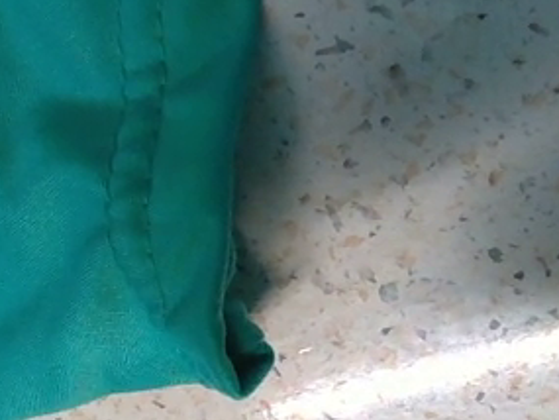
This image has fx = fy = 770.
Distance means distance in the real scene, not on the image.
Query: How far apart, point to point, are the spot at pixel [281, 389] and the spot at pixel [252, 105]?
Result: about 0.051 m
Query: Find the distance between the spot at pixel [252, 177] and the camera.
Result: about 0.121 m
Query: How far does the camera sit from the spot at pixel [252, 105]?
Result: about 0.116 m
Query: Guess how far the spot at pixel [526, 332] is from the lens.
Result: about 0.115 m
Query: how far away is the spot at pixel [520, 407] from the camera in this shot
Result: about 0.120 m
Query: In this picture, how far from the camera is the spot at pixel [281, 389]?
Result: about 0.135 m
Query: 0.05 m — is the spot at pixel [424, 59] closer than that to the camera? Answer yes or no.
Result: no
